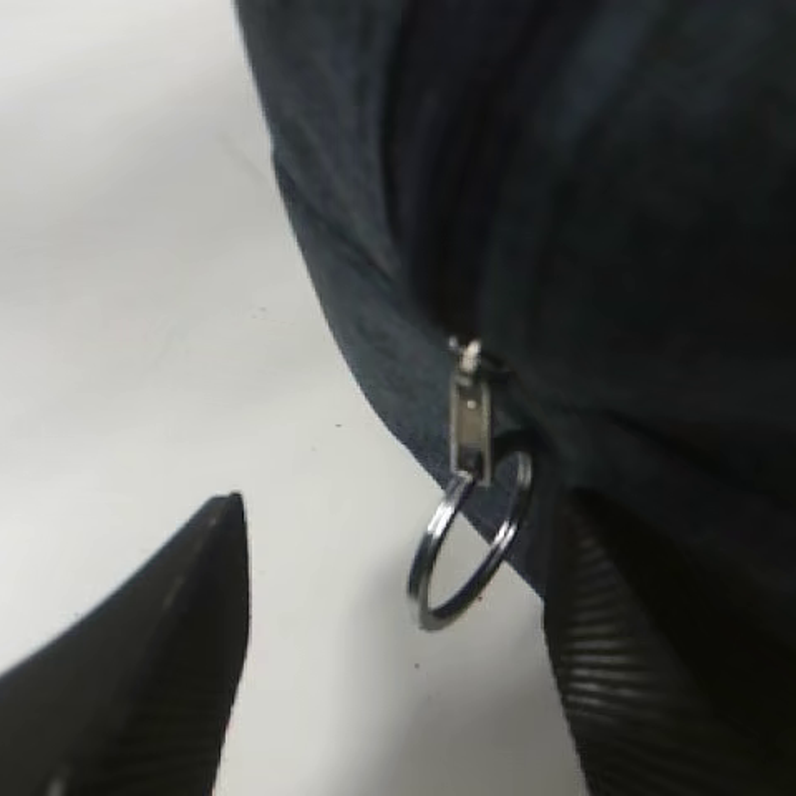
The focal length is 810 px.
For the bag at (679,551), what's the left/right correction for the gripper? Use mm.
right by 33 millimeters

